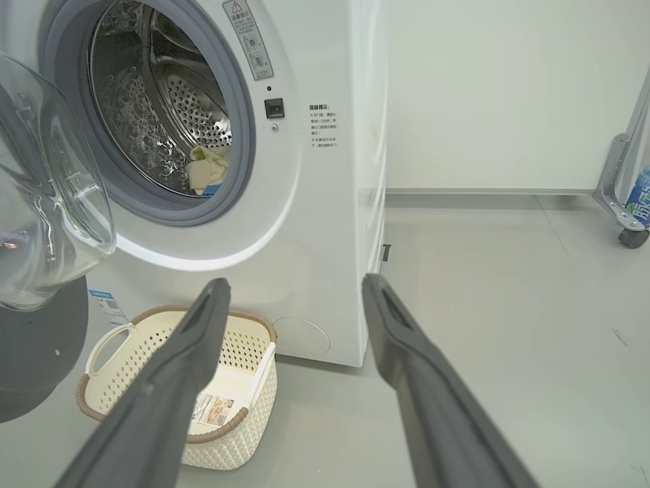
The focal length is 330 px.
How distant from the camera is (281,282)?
518 millimetres

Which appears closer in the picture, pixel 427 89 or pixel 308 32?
pixel 308 32

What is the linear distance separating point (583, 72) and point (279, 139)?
860 mm

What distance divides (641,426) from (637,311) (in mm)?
277

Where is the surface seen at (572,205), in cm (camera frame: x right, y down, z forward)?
(74.5, -11.6, 105.6)

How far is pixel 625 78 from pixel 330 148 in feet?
2.942

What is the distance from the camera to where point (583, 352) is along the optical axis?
62.8cm

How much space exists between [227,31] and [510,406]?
0.662 metres

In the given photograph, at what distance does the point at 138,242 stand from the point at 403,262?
24.51 inches

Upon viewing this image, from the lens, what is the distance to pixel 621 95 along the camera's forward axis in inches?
33.37

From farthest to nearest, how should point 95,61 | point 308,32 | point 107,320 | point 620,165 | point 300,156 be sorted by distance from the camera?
point 620,165 > point 107,320 > point 95,61 > point 300,156 > point 308,32

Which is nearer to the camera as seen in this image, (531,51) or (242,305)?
(242,305)

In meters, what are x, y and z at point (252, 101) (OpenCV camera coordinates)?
(-0.085, -0.166, 0.380)

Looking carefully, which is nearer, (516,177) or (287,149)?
(287,149)

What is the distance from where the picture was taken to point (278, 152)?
0.409 m

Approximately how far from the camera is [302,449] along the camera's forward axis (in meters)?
0.514

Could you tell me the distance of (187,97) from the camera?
0.700 metres

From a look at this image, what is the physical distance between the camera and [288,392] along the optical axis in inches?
23.38

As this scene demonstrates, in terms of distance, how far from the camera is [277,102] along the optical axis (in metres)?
0.374

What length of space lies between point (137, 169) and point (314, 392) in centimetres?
49.9

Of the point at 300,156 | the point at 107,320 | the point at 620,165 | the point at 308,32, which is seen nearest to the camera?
the point at 308,32

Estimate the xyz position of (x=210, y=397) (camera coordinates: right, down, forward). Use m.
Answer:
(-0.206, 0.277, 0.586)

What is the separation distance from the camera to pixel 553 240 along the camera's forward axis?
3.010 ft
